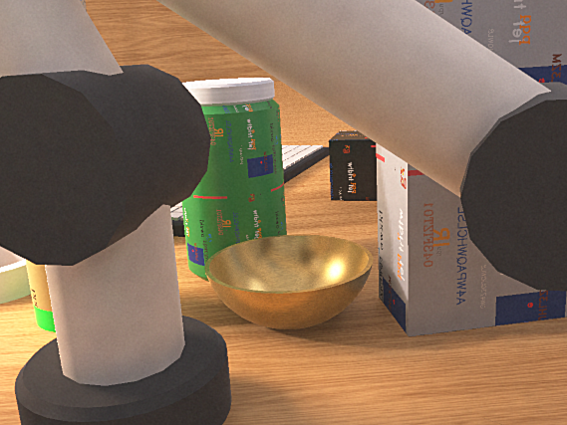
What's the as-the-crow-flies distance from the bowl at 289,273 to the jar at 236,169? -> 3.3 inches.
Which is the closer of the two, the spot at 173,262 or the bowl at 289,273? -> The spot at 173,262.
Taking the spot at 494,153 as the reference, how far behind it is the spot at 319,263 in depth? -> 8.4 inches.
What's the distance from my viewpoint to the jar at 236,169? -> 17.1 inches.
